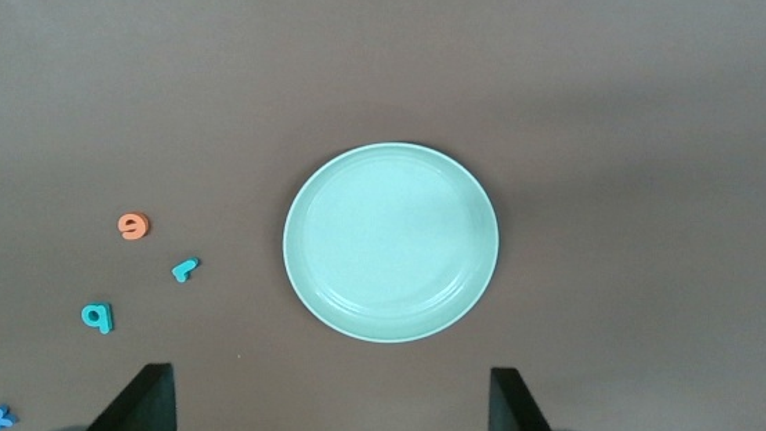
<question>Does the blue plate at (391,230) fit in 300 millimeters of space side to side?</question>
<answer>Yes.</answer>
